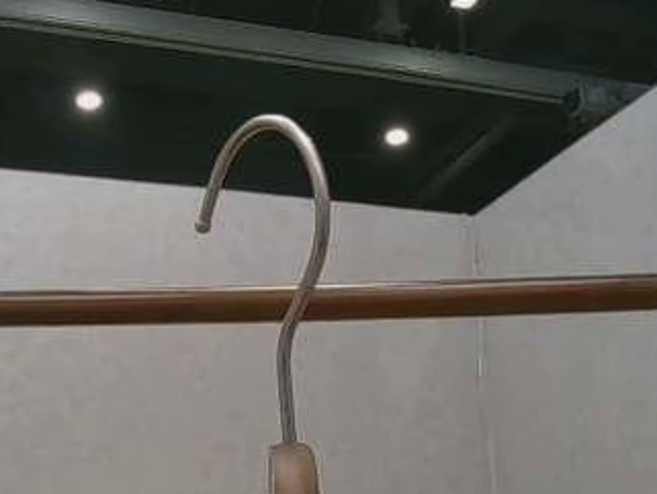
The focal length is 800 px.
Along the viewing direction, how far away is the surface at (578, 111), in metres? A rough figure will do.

4.62 m.

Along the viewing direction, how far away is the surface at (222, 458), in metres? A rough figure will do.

2.06 m.

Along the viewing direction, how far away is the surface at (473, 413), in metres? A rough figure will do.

1.37 m.

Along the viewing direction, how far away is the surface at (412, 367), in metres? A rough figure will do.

1.44 m.

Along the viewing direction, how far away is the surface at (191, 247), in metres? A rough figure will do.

2.19 m.

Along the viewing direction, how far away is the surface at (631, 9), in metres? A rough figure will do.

4.82 m.

